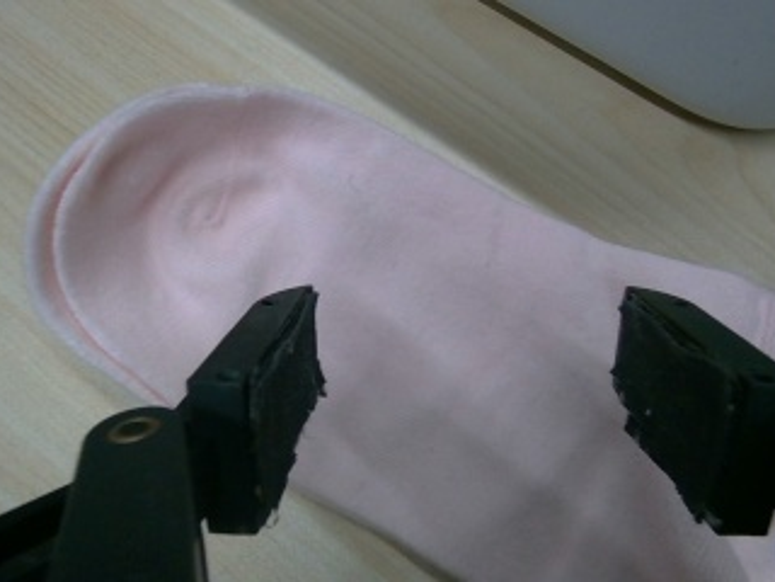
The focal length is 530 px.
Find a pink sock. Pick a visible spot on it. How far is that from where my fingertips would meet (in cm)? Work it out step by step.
Where the fingertips would meet: pixel (464, 321), depth ~ 11.2 cm
Pink sock: pixel (444, 364), depth ~ 12.4 cm
Ahead = object depth - fingertip depth = 12.4 - 11.2 = 1.2 cm
Right of the fingertips ~ -0.4 cm
Down from the fingertips ~ 1.1 cm
Distance = sqrt(ahead**2 + right**2 + down**2) = sqrt(1.2**2 + (-0.4)**2 + 1.1**2) = 1.7 cm
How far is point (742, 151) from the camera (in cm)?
13.9
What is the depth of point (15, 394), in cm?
12.4
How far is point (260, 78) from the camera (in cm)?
14.7
